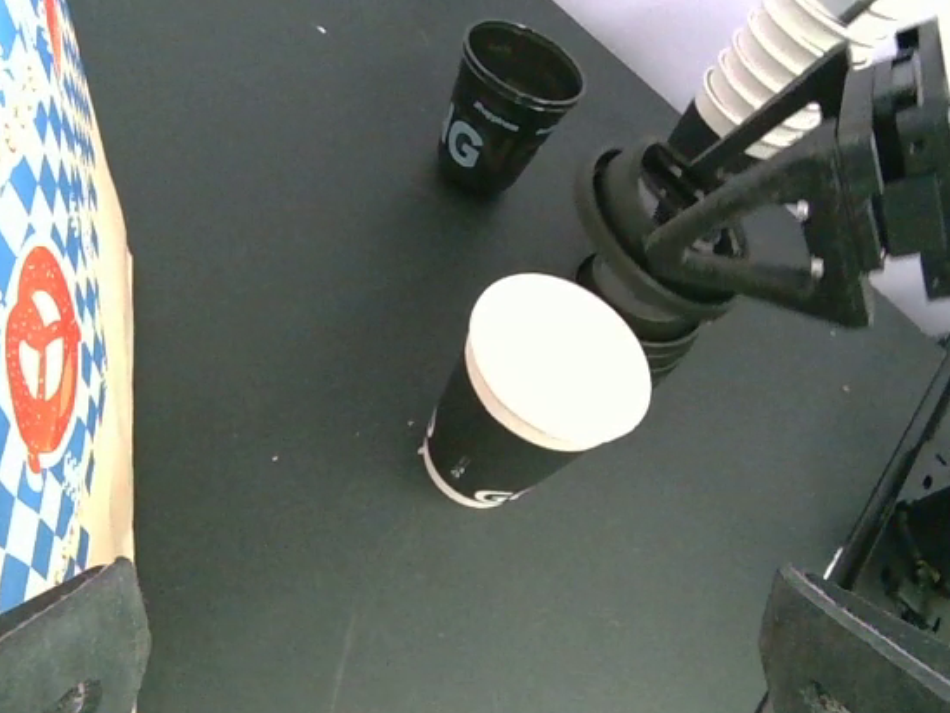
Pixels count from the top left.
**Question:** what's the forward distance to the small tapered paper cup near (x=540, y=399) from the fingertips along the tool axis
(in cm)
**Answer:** 17.8

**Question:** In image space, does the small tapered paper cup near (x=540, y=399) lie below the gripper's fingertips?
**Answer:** no

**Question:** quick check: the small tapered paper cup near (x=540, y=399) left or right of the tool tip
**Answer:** right

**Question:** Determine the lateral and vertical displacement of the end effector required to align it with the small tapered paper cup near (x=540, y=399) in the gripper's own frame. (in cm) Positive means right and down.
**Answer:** (3.3, 6.1)

